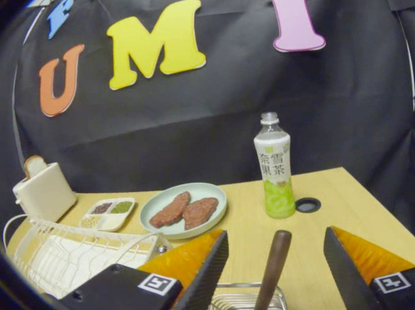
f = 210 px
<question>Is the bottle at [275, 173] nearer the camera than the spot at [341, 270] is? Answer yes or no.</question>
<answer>No.</answer>
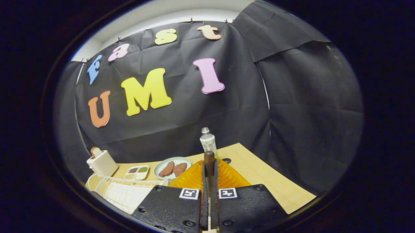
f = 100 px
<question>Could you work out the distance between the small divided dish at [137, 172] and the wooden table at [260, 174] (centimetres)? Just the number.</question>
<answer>59.6</answer>
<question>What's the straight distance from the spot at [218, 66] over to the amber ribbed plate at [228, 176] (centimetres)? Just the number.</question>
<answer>78.8</answer>
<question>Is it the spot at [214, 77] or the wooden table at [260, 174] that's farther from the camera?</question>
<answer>spot at [214, 77]</answer>
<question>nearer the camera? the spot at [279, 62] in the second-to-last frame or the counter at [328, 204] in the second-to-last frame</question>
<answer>counter at [328, 204] in the second-to-last frame</answer>
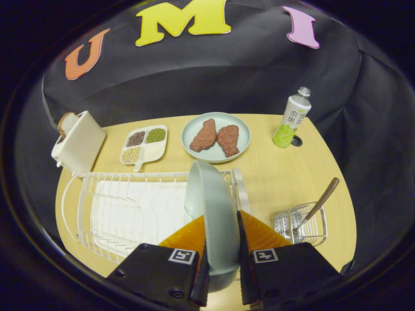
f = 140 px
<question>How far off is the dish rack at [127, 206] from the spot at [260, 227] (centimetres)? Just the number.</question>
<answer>33.0</answer>
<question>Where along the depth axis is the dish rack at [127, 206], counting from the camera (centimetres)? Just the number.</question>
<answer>28.9</answer>
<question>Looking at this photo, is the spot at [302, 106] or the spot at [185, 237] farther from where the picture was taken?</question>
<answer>spot at [302, 106]</answer>
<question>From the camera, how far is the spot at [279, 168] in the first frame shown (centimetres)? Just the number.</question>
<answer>31.4</answer>
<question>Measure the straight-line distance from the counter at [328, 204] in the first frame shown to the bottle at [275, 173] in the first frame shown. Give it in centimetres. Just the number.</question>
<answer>14.8</answer>
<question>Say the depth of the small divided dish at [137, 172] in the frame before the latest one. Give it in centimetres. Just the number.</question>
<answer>38.4</answer>
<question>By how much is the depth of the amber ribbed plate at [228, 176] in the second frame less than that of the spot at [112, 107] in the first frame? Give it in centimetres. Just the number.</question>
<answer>55.9</answer>
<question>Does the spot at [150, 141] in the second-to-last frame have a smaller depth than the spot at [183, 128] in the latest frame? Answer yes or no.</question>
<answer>No.</answer>
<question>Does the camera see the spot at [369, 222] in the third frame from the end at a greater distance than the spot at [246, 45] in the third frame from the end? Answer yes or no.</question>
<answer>No.</answer>
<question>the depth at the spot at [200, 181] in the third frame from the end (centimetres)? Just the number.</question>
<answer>68.2</answer>
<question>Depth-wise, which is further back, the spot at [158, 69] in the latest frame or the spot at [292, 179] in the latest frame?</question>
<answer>spot at [158, 69] in the latest frame</answer>
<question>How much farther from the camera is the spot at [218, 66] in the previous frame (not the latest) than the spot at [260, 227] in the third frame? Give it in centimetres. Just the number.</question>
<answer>59.1</answer>
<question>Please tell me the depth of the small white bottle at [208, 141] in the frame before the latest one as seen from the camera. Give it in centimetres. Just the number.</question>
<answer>39.3</answer>
